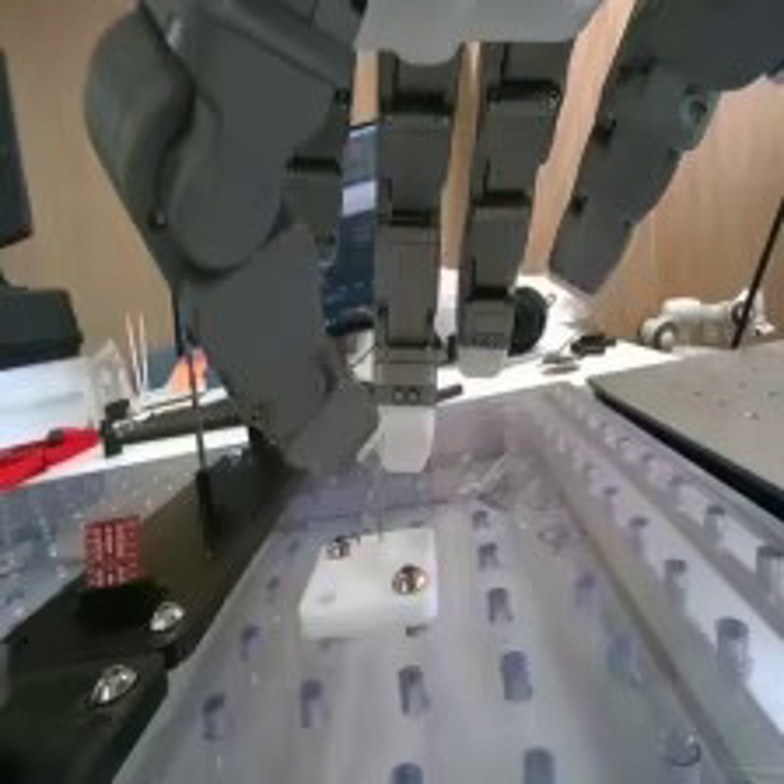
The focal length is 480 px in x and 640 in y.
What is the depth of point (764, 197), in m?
2.441
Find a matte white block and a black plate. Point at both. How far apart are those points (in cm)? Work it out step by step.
Matte white block: at (358, 607), depth ≈ 13.2 cm
Black plate: at (61, 701), depth ≈ 11.6 cm
Offset in the image plane ≈ 7.3 cm
Depth offset = 13.2 - 11.6 = 1.6 cm
Total distance = √(offset in the image plane² + depth offset²) = √(7.3² + 1.6²) = 7.5 cm
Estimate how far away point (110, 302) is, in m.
2.727
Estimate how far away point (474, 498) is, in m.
0.199
